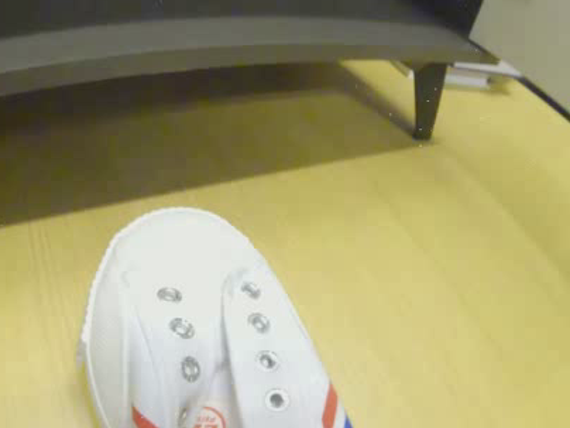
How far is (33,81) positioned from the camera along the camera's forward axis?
6.14 inches

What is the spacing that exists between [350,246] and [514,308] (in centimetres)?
13.8

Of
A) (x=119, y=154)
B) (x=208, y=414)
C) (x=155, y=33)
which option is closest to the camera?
(x=208, y=414)

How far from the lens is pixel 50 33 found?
0.572ft

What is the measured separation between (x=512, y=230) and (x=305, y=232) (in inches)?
7.72

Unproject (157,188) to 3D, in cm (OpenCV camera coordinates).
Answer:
(-8.0, -1.8, 27.5)

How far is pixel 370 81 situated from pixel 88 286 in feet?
1.220

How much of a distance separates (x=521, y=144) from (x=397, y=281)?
31.1cm

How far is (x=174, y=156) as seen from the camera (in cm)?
29.9

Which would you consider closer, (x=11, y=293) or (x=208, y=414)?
(x=208, y=414)

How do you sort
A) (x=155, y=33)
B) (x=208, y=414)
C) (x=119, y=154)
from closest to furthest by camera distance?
(x=208, y=414) → (x=155, y=33) → (x=119, y=154)

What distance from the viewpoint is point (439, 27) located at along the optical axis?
0.313 m

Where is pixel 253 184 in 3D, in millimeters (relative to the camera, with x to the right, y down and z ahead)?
(-21, -22, 301)

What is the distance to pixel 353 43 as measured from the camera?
23.2 centimetres

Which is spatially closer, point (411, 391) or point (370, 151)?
point (411, 391)

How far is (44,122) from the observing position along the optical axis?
0.952 ft

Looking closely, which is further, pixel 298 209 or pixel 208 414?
pixel 298 209

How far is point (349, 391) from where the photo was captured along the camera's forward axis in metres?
0.216

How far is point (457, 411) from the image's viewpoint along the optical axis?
0.733ft

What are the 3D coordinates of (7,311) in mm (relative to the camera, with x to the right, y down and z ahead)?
(-136, 57, 190)

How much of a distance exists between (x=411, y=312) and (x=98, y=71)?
226 mm

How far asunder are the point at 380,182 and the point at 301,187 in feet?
0.222

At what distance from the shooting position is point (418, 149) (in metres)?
0.387
